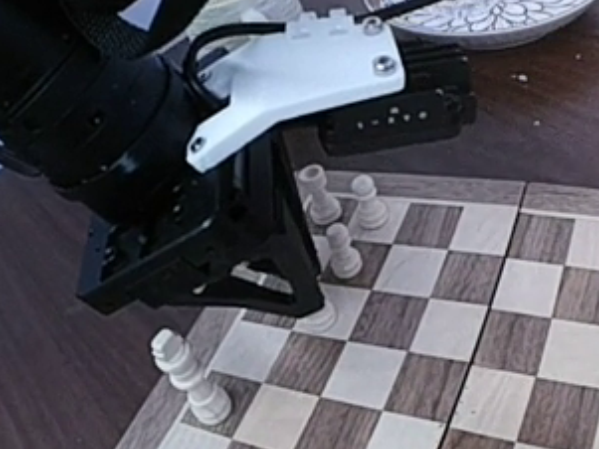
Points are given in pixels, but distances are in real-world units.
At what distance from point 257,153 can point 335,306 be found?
0.110 metres

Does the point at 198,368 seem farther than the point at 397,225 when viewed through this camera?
No

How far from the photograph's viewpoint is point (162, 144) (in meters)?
0.213

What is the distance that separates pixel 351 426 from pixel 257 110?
5.43 inches

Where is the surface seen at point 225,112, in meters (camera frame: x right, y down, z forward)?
(-0.024, -0.037, 0.217)

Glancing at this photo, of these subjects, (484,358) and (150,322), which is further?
(150,322)

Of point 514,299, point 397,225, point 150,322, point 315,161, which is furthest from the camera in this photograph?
point 315,161

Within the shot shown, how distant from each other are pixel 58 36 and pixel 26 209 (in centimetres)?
38.2

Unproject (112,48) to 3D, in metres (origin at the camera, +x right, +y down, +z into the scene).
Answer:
(-0.054, -0.052, 0.189)

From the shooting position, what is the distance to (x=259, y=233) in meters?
0.216

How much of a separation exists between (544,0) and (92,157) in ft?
1.416

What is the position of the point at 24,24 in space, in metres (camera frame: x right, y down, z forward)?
(-0.077, -0.058, 0.176)

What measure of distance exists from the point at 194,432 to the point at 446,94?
0.601ft

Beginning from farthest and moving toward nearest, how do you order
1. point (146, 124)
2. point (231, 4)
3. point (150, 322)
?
point (231, 4), point (150, 322), point (146, 124)

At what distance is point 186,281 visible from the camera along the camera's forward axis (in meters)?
0.228

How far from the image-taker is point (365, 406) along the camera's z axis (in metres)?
0.275

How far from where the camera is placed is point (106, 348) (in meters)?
0.382

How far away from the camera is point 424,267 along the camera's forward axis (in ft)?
1.054

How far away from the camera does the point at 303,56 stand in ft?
0.730

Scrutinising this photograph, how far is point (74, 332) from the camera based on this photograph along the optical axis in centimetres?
40.1

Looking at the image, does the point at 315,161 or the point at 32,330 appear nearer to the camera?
the point at 32,330

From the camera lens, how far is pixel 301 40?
230 millimetres

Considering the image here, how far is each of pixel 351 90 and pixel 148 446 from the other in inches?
7.38
